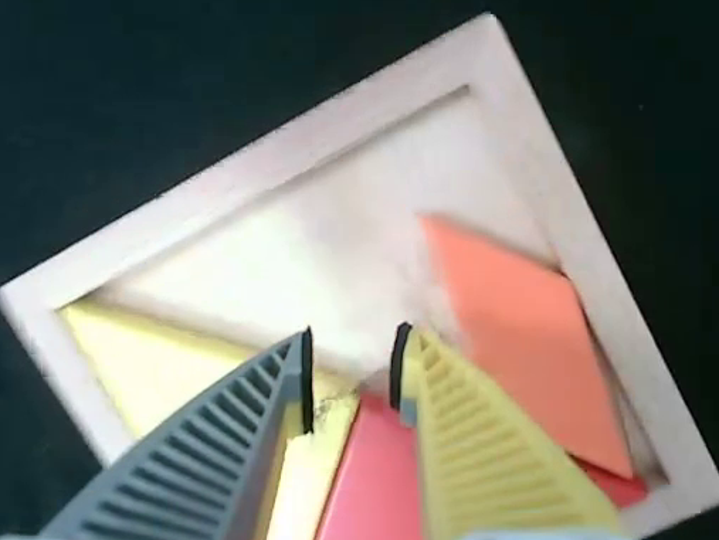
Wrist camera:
Input: Estimate how far from the lens the spot at (546, 442) is. Use centimeters.
Output: 9.6 cm.
Input: Can you estimate how far the spot at (65, 57) is from the spot at (176, 277) (centimeters)?
Output: 5.4 cm.
Input: Is it the spot at (175, 138) or the spot at (526, 468) that's farther from the camera?
Output: The spot at (175, 138).
Input: Could you estimate how far the spot at (58, 173) is from the camera (centimeters)?
Output: 14.4 cm.
Input: I want to know how far the spot at (176, 277) is from the camera. Use centimeters.
Output: 14.7 cm.
Input: Is distance camera to the spot at (566, 430) smaller than 9.1 cm?
Output: No.
